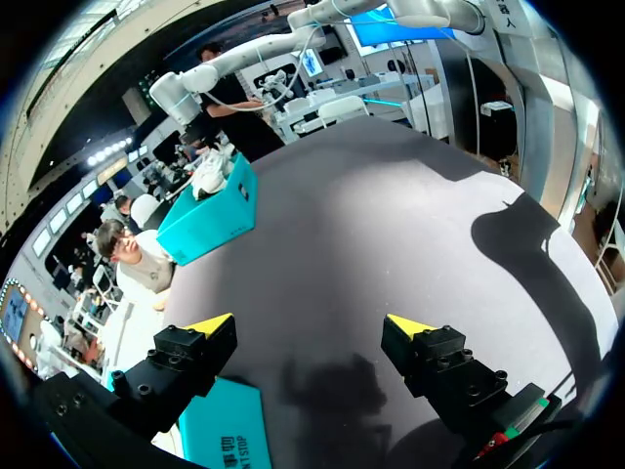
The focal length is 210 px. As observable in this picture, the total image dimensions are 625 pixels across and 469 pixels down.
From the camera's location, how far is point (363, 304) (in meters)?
0.289

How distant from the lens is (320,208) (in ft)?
1.636

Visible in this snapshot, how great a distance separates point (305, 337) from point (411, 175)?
1.413 feet

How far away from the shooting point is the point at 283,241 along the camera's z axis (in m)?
0.466

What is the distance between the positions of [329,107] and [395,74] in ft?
3.386

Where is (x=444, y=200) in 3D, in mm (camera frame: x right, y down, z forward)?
(274, -79, 354)

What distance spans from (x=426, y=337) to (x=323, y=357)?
0.727 ft

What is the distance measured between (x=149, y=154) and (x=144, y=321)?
6086 millimetres

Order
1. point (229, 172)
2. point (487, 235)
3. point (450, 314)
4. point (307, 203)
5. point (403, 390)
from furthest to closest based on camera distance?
point (229, 172)
point (307, 203)
point (487, 235)
point (450, 314)
point (403, 390)

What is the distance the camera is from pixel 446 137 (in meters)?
1.600

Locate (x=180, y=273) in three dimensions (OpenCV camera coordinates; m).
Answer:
(-0.420, 0.108, 0.565)

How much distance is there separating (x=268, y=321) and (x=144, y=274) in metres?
1.088

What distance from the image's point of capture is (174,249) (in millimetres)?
537

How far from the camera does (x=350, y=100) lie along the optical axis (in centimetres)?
154.9

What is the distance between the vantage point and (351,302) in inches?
11.81

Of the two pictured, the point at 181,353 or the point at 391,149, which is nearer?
the point at 181,353

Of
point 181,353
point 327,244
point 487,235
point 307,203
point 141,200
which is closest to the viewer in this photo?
point 181,353

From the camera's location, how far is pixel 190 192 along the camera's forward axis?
0.789 metres

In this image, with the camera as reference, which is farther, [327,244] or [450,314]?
[327,244]

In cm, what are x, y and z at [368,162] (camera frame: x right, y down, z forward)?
(17.2, -22.7, 56.7)

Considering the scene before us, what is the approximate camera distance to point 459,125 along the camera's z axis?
137.0cm

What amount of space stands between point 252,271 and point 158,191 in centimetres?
565.7

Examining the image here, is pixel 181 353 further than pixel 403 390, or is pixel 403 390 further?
pixel 403 390
